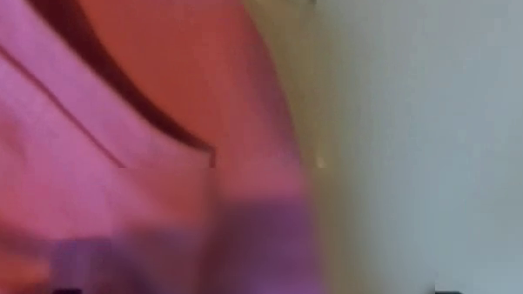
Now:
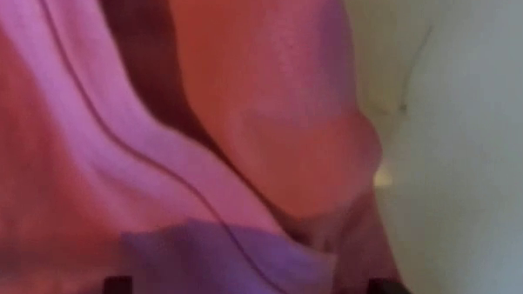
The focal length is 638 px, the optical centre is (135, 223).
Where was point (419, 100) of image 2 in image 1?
out of view
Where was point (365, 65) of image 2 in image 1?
out of view
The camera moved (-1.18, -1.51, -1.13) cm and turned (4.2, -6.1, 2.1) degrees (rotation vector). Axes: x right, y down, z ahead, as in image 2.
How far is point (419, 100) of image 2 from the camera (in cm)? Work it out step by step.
Same point in image 1: out of view, so can't triangulate
Depth by eye ~ 16.3 cm
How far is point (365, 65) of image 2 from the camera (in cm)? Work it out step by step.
Same point in image 1: out of view, so can't triangulate
Depth by eye ~ 16.2 cm
